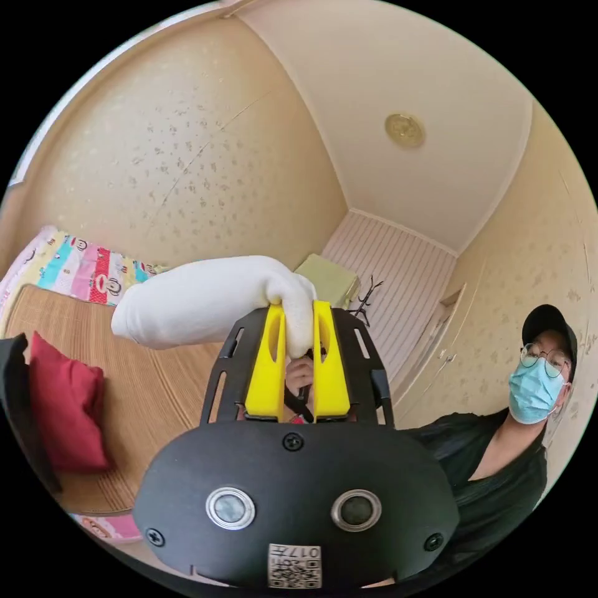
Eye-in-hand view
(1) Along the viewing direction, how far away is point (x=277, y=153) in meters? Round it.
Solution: 1.4 m, roughly.
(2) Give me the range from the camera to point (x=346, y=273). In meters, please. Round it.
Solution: About 2.4 m.
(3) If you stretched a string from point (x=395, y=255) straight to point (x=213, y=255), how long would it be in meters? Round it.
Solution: Roughly 2.6 m.
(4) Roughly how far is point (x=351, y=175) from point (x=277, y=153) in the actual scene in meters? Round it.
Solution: Roughly 1.2 m in a straight line.
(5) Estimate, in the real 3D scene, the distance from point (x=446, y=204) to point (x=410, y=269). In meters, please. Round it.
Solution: It's about 1.1 m.
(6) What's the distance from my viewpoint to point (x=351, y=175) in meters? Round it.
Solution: Around 2.0 m.
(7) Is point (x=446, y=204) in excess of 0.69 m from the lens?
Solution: yes
